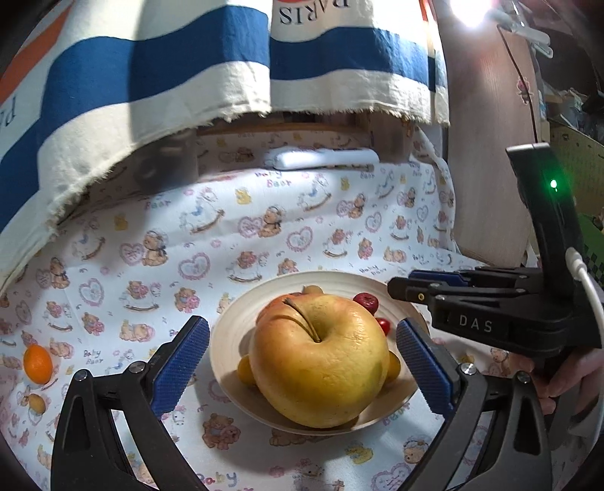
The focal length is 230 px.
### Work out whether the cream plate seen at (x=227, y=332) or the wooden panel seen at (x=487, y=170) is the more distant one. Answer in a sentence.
Between the cream plate seen at (x=227, y=332) and the wooden panel seen at (x=487, y=170), the greater distance from the camera belongs to the wooden panel.

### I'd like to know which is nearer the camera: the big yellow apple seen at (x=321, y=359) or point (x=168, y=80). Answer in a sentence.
Weighing the big yellow apple seen at (x=321, y=359) against point (x=168, y=80) for camera distance, the nearer is the big yellow apple seen at (x=321, y=359).

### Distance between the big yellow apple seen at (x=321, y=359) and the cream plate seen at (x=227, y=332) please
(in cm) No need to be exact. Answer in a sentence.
Taking depth into account, the big yellow apple seen at (x=321, y=359) and the cream plate seen at (x=227, y=332) are 13 cm apart.

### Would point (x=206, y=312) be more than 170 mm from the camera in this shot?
yes

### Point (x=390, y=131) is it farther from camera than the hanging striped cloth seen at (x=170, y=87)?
yes

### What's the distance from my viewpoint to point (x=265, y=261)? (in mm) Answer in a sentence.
Along the camera's viewing axis, point (x=265, y=261) is 278 mm out.

